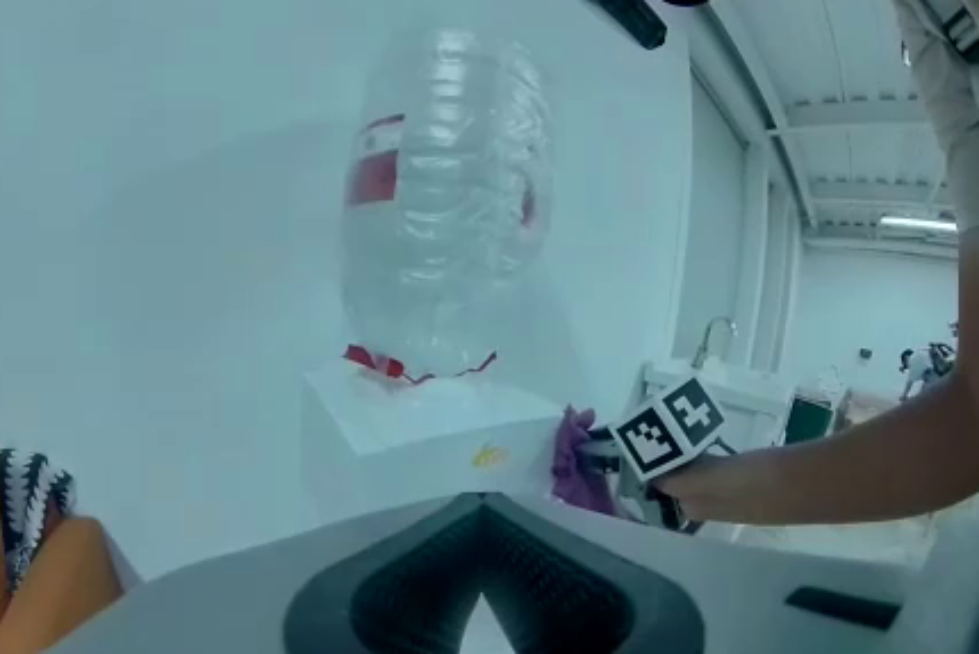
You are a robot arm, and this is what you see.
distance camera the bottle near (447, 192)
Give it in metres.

About 0.359 metres.

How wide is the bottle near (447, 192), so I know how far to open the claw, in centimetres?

About 25.1 centimetres.

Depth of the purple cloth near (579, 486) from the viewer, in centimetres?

About 42.1 centimetres.

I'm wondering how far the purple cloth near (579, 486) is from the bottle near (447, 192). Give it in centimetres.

About 40.4 centimetres.

